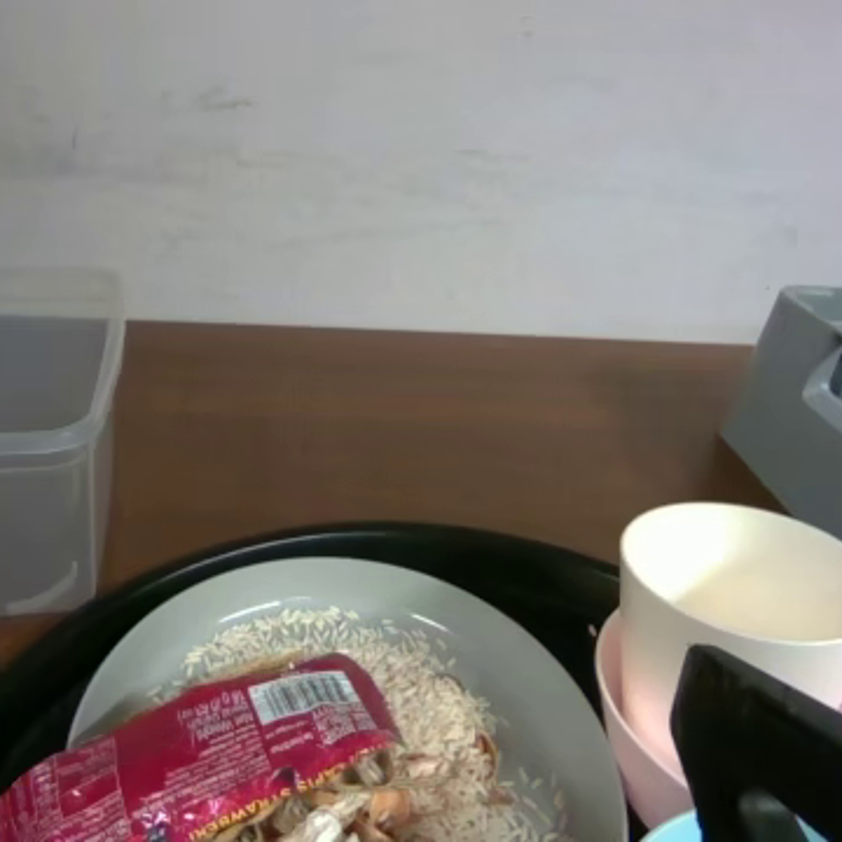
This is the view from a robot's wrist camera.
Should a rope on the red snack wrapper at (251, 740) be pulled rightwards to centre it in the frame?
yes
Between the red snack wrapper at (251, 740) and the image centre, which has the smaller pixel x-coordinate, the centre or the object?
the object
